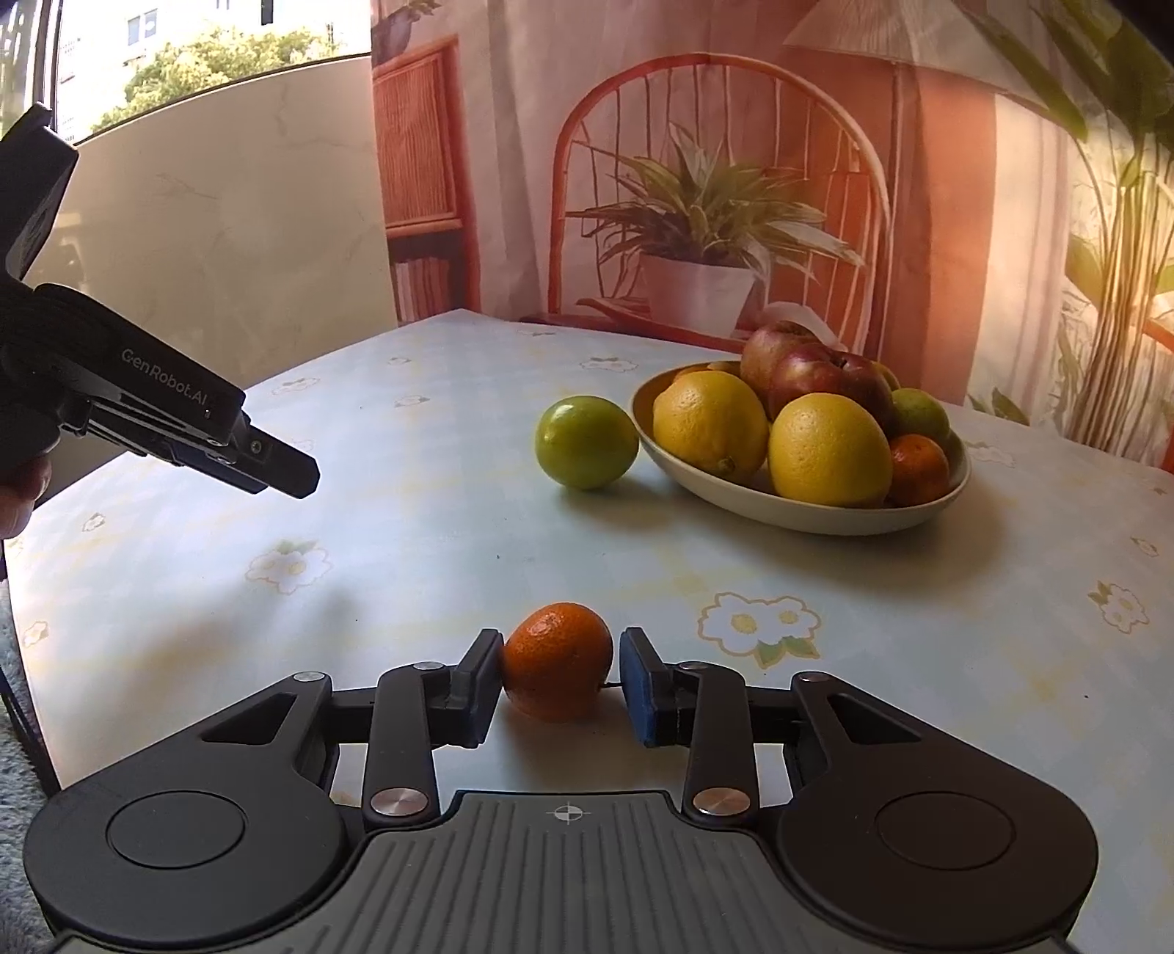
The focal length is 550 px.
Comparing the small orange mandarin with the green apple, the longer one in reality is the green apple.
Vertical direction of the small orange mandarin from the shallow cream bowl seen at (807, 514) in the frame: down
In this photo, the way the green apple must go, left or right, to reach the shallow cream bowl seen at (807, 514) is right.
